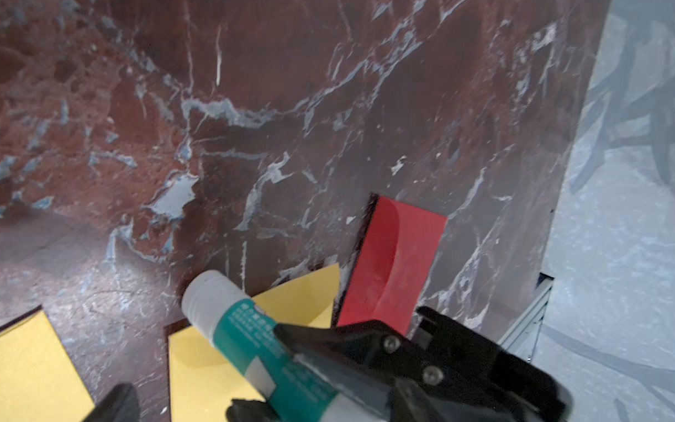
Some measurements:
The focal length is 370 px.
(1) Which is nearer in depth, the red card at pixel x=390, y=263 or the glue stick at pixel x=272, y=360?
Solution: The glue stick.
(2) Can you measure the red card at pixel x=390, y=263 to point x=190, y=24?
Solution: 19.8 centimeters.
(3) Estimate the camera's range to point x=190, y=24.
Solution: 12.4 centimeters.
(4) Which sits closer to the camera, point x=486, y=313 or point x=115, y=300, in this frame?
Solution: Point x=115, y=300.
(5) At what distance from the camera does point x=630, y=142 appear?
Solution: 60.7 centimeters.
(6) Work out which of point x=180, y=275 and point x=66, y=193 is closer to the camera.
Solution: Point x=66, y=193.
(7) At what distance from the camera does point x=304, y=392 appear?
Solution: 12.3 centimeters.
